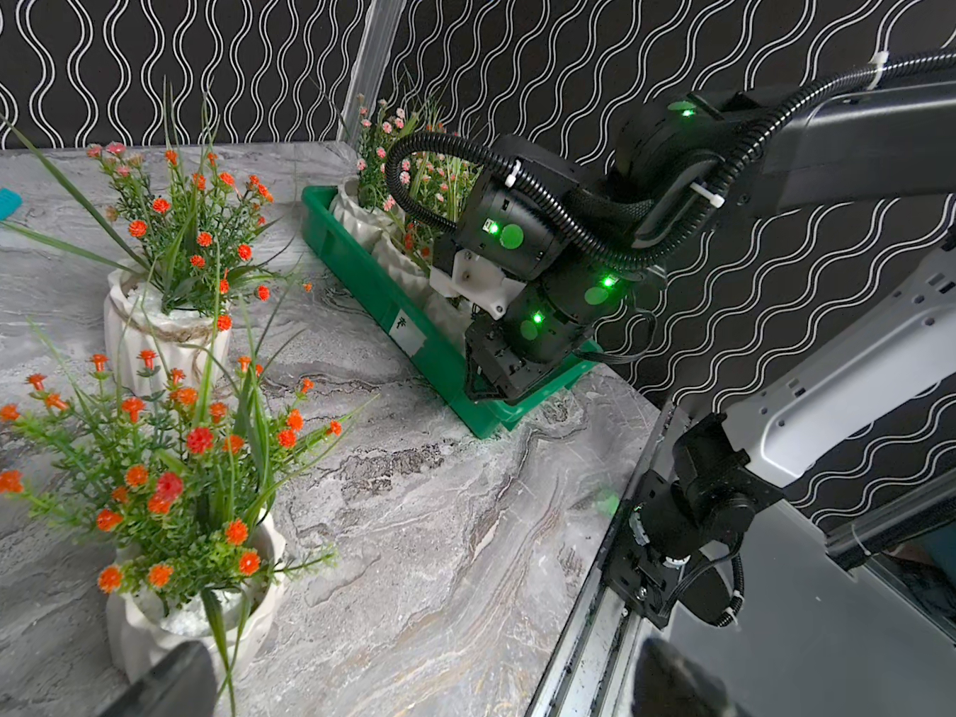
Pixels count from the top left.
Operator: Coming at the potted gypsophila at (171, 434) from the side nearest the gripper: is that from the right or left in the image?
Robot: right
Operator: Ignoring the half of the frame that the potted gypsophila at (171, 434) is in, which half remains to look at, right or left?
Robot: right
